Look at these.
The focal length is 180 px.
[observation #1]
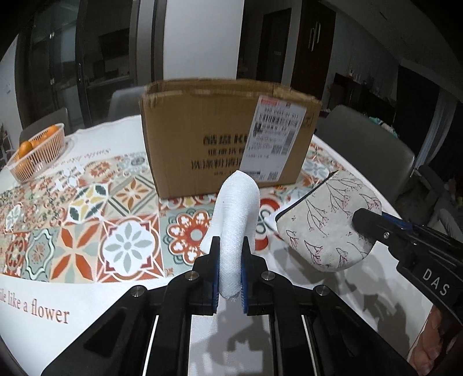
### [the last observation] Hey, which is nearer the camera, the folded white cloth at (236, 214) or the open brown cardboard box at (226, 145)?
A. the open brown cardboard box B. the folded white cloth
B

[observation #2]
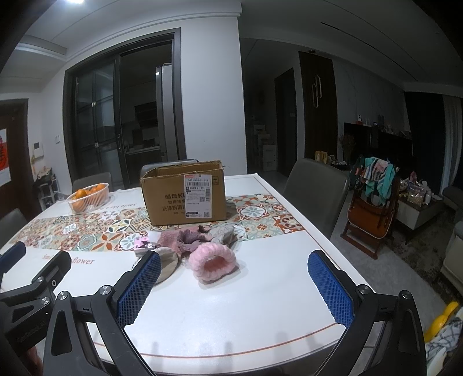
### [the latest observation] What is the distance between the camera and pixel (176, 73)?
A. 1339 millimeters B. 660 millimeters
A

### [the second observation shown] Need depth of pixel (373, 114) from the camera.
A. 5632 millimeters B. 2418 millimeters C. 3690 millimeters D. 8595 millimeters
B

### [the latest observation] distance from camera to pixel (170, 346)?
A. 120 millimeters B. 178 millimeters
B

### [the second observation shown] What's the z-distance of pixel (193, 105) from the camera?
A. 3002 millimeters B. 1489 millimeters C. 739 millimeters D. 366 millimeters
B

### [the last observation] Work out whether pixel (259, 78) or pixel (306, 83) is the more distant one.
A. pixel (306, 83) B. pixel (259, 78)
B

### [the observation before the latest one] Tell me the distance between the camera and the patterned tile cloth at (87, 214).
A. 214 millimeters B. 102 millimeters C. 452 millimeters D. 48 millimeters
A

